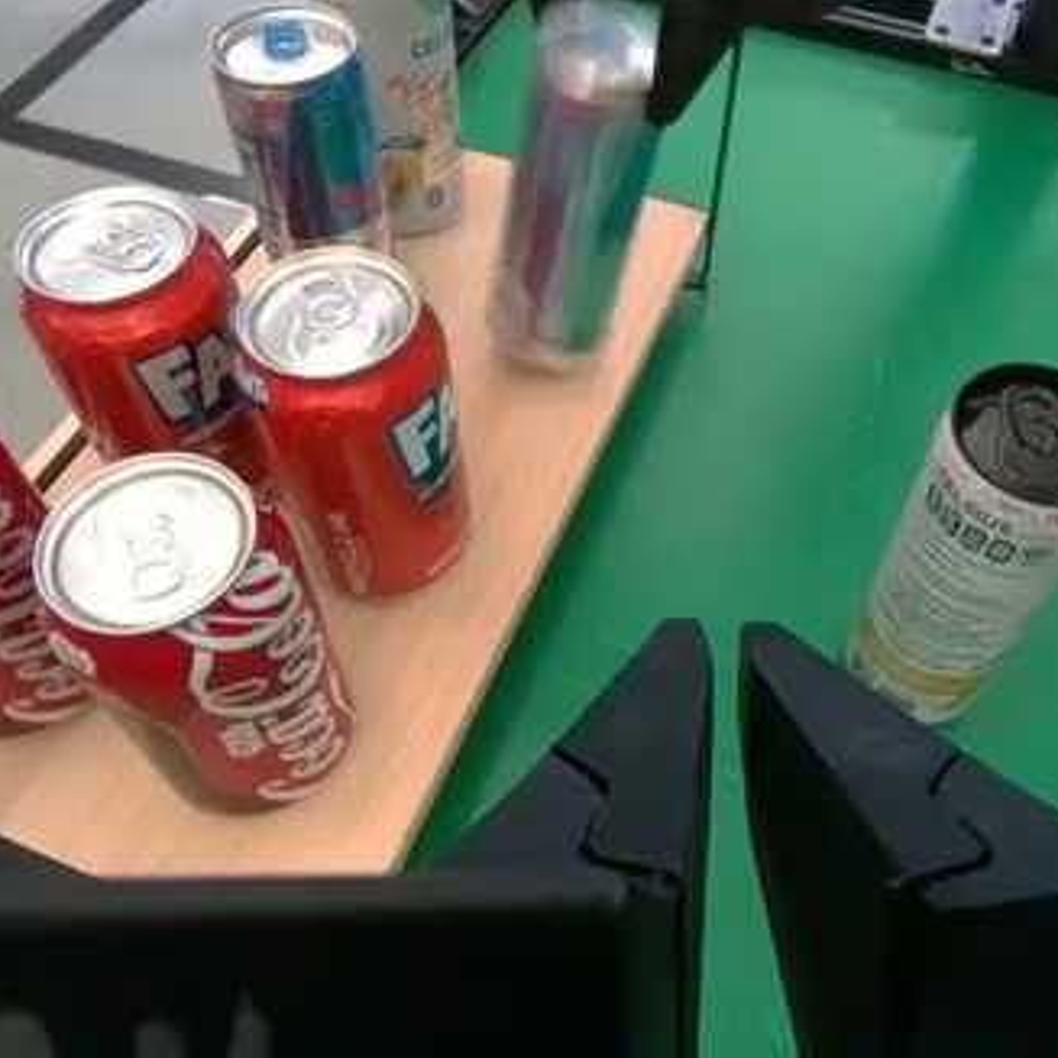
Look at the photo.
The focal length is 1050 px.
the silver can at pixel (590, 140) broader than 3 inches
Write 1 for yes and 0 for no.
0
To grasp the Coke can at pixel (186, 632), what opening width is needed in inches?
2.4
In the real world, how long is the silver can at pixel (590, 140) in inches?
5.8
